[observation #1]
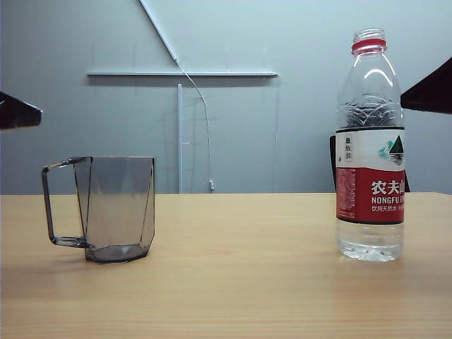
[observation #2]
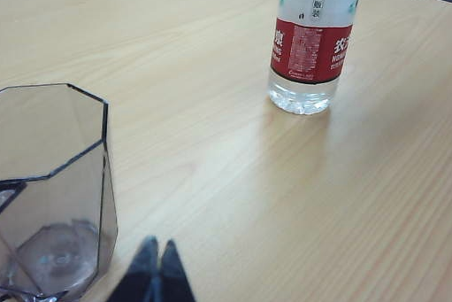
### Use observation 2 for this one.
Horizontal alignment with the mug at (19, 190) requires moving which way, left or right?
Left.

